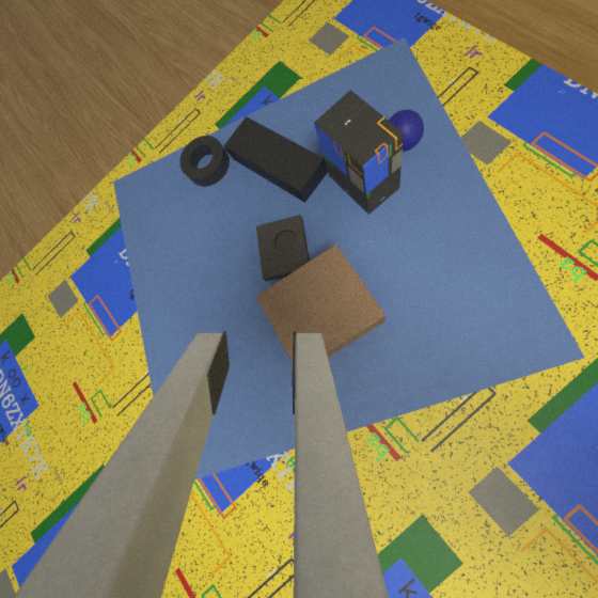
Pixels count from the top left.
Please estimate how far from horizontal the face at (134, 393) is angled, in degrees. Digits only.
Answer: 0
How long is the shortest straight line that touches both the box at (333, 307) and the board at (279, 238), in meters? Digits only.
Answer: 0.005
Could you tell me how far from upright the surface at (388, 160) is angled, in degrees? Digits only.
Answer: 0
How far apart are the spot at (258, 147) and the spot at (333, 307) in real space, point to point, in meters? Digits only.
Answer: 0.210
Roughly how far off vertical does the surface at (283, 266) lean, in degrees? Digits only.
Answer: 90
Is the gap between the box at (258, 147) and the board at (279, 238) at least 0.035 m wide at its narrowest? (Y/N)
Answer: N.
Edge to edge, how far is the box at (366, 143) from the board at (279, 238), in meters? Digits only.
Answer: 0.055
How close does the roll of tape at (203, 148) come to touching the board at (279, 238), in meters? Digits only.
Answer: 0.091
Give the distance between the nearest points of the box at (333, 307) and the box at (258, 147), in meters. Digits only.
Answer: 0.079
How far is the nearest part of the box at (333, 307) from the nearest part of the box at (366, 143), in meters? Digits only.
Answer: 0.055
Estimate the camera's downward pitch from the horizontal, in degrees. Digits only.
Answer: 71
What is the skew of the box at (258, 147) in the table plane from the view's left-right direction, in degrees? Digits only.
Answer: 38
